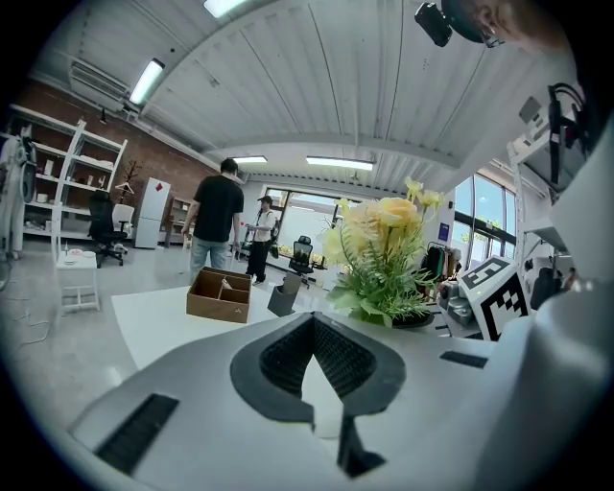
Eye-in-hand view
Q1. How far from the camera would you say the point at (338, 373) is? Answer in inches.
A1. It's 2.8 in away.

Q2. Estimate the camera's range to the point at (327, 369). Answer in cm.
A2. It's about 7.9 cm away.

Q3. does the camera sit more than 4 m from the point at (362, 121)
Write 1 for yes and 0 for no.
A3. 0

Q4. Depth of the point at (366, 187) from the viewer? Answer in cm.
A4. About 362.8 cm from the camera.

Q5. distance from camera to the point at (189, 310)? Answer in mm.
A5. The depth is 335 mm.

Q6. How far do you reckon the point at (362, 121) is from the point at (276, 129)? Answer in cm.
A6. 150.0 cm

